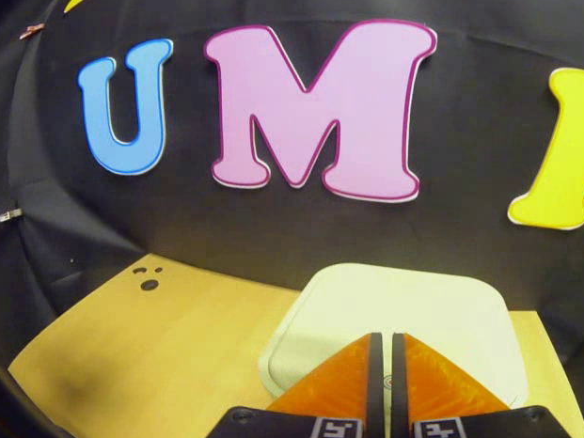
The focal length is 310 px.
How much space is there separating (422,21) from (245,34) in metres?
0.257

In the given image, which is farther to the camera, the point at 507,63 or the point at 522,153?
the point at 522,153

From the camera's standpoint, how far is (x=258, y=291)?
751 millimetres

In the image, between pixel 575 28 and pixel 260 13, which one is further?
pixel 260 13

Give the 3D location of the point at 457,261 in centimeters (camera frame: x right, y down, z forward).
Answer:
(29.2, 9.2, 47.7)

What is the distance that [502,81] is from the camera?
279 mm

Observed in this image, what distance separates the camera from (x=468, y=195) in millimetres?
393

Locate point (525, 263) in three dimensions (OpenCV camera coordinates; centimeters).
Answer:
(41.4, 10.0, 42.1)

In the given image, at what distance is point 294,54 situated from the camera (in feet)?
1.212

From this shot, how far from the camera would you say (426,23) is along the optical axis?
28.0cm

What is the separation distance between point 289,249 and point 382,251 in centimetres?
19.0

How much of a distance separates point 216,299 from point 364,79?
0.643 m

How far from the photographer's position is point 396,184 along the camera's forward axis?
0.428m

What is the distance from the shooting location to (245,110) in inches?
17.50

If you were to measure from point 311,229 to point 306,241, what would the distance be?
39mm

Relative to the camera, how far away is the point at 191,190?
59.7cm

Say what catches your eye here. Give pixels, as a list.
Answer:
- bin lid (396, 307)

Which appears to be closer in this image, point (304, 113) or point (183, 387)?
point (304, 113)
